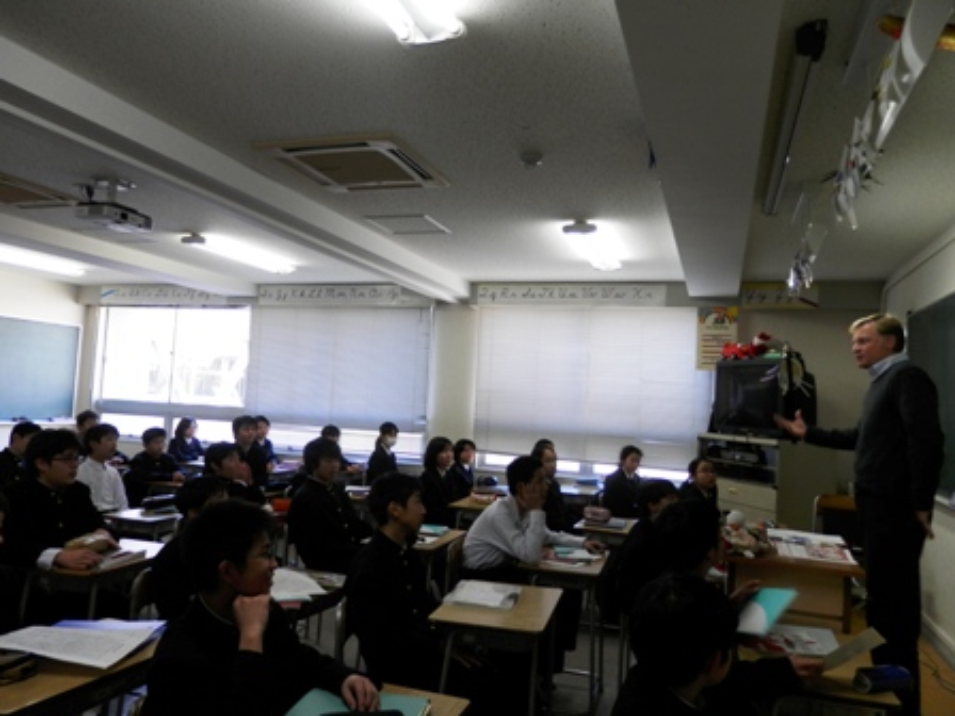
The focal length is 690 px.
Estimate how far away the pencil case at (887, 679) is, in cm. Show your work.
Opposite edges: (852, 680), (913, 677)
Actual size ≈ 18.1 cm
Size in the image = √((913 − 852)² + (680 − 677)²) = 61 px
Distance = focal length × actual size / size in the image = 690 × 18.1 / 61 = 204.7 cm
